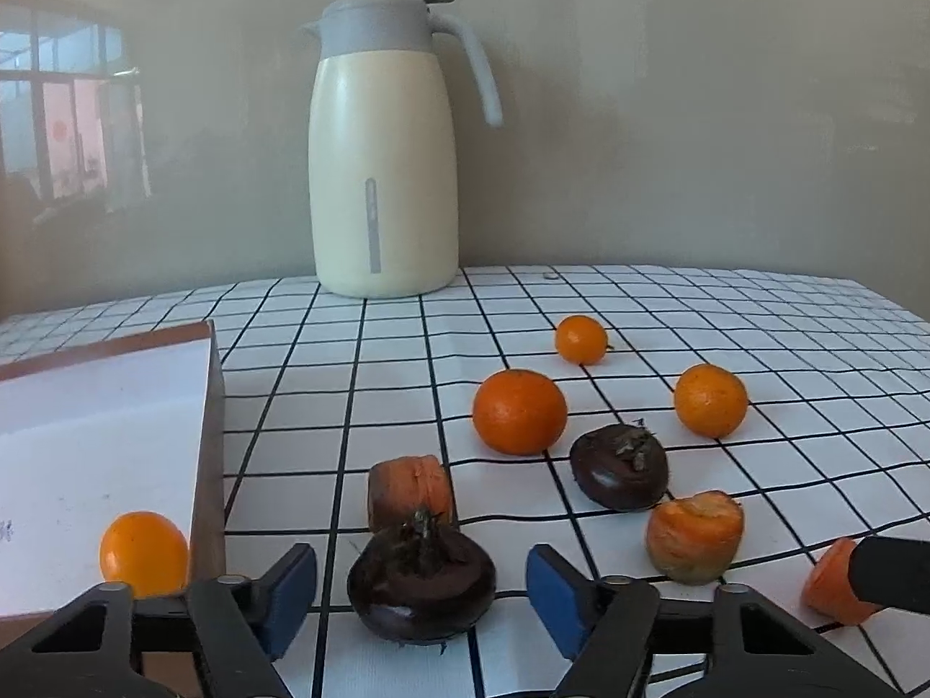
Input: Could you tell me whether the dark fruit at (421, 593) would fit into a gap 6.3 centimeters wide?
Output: Yes
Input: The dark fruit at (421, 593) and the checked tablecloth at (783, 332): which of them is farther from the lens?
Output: checked tablecloth
